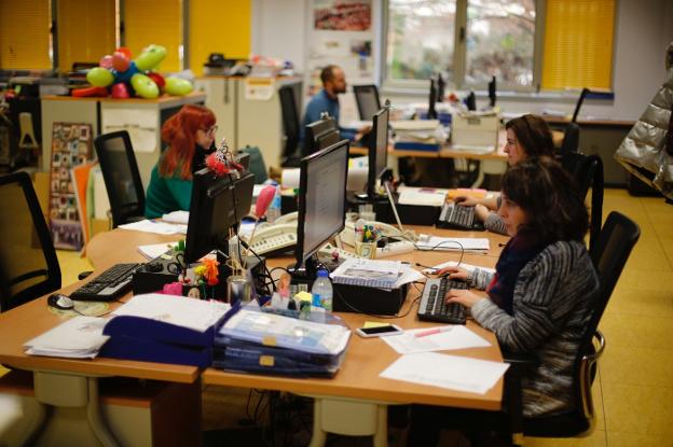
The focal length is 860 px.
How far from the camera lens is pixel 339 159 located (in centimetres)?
322

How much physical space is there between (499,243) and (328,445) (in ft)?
4.13

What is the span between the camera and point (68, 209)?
21.1ft

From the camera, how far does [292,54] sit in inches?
403

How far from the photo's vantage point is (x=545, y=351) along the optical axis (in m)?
2.63

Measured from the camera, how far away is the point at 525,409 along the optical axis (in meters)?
2.60

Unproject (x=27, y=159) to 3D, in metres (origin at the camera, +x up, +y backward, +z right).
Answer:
(0.63, -8.50, -3.04)

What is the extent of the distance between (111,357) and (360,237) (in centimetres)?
146

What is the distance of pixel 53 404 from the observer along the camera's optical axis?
2461 mm

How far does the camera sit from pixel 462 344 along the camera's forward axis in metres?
2.60

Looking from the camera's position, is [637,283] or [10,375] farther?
[637,283]

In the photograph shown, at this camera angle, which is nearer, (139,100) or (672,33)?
(139,100)

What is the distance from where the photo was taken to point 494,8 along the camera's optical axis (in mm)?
10039

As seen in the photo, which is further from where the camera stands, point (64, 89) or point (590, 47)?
point (590, 47)

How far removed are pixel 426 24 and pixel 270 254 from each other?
7333mm

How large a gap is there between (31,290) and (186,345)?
4.58ft

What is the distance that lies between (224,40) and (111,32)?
1456 millimetres

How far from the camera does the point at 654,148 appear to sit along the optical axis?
18.0ft

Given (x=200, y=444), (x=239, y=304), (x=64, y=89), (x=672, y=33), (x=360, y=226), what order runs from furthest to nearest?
(x=672, y=33)
(x=64, y=89)
(x=360, y=226)
(x=200, y=444)
(x=239, y=304)

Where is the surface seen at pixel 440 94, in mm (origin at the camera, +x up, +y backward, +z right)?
(1313, -8758, 1056)

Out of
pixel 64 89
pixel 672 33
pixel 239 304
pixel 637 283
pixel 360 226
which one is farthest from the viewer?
pixel 672 33

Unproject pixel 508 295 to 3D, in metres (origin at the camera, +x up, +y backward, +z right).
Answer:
(-0.23, -2.74, 0.55)

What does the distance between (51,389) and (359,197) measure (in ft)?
7.42
